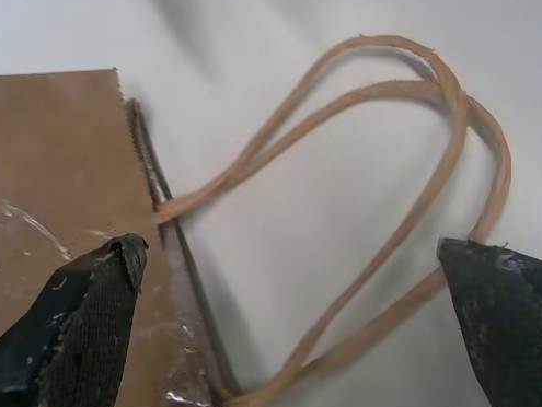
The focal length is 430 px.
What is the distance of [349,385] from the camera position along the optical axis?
3.97 inches

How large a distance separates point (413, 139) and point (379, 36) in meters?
0.04

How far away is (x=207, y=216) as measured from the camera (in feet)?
0.47

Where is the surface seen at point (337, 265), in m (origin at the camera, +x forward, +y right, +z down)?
(0.115, 0.018, 0.017)

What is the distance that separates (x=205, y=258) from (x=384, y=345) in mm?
63

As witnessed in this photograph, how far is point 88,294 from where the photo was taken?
7.1 cm

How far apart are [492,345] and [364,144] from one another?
65 millimetres

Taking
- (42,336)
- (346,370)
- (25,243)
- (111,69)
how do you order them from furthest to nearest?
(111,69) → (25,243) → (346,370) → (42,336)

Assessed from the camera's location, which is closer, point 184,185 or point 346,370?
point 346,370

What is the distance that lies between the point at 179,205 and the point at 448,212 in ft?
0.27

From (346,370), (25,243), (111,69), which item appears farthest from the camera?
(111,69)

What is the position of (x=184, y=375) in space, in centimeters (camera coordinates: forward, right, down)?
(10.6, -2.2, 4.3)

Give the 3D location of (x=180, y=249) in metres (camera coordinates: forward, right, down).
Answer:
(0.138, -0.029, 0.015)

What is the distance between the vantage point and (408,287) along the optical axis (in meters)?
0.11

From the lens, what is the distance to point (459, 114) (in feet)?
0.37

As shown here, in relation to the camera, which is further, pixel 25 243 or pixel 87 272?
pixel 25 243

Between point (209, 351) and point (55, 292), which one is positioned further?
point (209, 351)

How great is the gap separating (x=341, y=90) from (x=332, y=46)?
0.02 meters

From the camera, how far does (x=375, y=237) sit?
0.11 m

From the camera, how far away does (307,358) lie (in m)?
0.11

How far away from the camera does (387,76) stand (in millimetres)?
131

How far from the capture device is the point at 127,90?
18.7 cm
